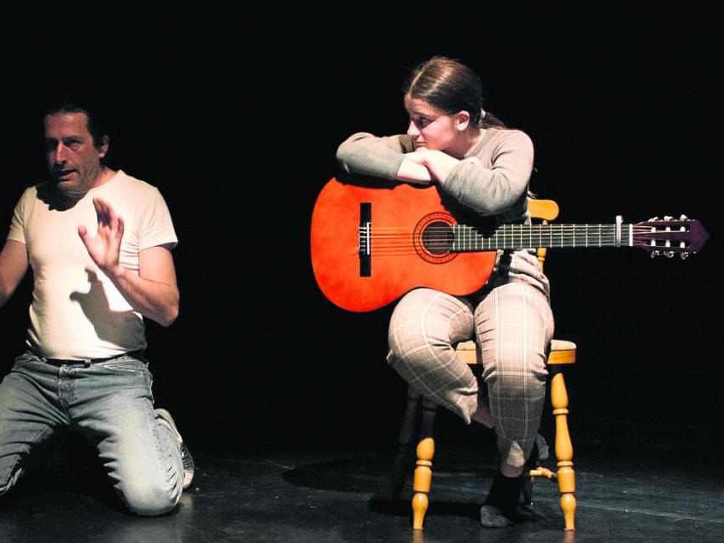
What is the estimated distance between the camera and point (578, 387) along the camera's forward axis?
4681mm

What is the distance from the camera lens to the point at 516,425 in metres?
2.84

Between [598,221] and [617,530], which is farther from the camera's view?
[598,221]

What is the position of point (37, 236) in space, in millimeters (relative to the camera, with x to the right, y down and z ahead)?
(-957, -105, 3282)

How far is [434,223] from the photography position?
298 centimetres

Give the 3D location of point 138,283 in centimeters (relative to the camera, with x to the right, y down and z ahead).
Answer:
(-61, 3, 306)

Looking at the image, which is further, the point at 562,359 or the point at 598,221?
the point at 598,221

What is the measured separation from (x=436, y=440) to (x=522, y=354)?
153 cm

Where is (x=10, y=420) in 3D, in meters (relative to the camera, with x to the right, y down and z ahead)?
(-1.01, 0.43, 3.18)

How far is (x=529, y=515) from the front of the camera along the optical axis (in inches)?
119

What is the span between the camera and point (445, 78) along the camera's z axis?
292 centimetres

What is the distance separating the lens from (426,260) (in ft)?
9.81

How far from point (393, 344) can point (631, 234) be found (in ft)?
2.18

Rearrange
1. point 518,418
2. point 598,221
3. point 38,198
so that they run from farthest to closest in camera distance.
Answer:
point 598,221 → point 38,198 → point 518,418

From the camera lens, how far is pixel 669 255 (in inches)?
116

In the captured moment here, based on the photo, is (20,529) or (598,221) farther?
(598,221)

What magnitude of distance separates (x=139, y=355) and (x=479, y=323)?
1.06 meters

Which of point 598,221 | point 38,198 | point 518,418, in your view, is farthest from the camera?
point 598,221

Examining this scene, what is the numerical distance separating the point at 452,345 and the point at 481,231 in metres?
0.31

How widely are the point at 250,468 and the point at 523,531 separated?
111 centimetres

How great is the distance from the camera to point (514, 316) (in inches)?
113

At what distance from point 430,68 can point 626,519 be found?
132 cm

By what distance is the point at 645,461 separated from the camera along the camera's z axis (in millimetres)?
3919
